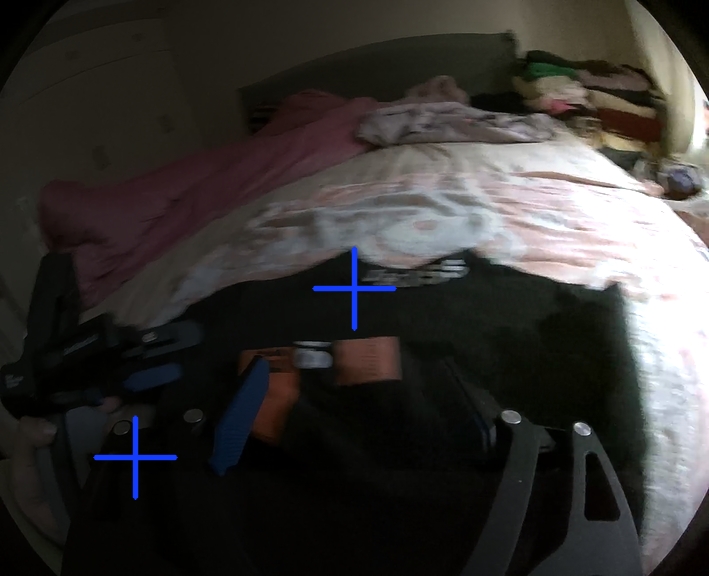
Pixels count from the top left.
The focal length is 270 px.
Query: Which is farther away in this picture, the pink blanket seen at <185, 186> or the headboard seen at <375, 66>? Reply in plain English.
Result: Looks like the headboard.
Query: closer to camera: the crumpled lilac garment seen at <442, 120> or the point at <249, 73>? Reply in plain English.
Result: Closer: the crumpled lilac garment seen at <442, 120>
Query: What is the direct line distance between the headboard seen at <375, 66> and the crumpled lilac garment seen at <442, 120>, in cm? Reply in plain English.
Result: About 111.0 cm apart.
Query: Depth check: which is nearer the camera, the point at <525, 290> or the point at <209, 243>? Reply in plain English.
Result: The closer one is the point at <525, 290>.
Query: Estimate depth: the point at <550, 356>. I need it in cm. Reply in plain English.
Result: Looks like 15.2 cm.
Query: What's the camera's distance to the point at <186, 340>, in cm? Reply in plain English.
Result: The depth is 15.3 cm.
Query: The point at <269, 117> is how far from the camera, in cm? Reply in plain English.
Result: 158.7 cm.
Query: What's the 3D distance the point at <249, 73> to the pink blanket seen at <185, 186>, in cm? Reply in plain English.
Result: About 178.5 cm.
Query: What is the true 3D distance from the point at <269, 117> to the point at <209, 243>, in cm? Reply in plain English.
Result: Around 155.1 cm, point to point.
